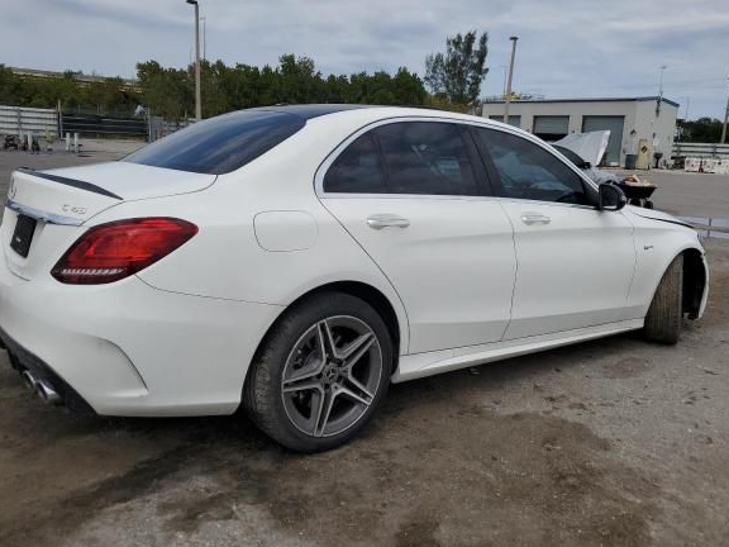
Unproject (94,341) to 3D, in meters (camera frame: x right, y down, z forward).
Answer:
(-0.98, 0.24, 2.42)

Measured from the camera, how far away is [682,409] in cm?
374

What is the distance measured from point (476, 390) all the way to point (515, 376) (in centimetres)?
38

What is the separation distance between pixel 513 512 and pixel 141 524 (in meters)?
1.41

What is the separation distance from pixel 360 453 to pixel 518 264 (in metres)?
1.37

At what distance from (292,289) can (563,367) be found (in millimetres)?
2345

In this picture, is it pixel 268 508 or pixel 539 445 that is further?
pixel 539 445

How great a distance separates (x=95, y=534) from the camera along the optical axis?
237cm

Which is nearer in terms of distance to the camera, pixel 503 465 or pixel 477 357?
pixel 503 465

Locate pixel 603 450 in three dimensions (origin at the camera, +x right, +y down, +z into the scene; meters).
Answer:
(1.14, 0.84, 3.20)

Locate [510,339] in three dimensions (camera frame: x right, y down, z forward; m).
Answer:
(0.83, 0.38, 3.81)

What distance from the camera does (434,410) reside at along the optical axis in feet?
11.8

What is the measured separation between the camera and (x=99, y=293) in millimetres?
2422

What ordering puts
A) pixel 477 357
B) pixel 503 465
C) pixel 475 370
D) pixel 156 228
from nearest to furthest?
pixel 156 228, pixel 503 465, pixel 477 357, pixel 475 370

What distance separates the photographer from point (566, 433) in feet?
11.1

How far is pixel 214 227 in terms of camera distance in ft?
8.44

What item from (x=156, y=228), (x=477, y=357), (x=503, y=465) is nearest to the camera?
(x=156, y=228)

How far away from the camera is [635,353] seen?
4.72 m

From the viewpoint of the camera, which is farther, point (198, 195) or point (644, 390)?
point (644, 390)

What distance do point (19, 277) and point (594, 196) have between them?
3.27 meters

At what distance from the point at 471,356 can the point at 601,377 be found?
43.8 inches

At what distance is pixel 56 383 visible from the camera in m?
2.50

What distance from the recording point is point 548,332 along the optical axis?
4.02 metres
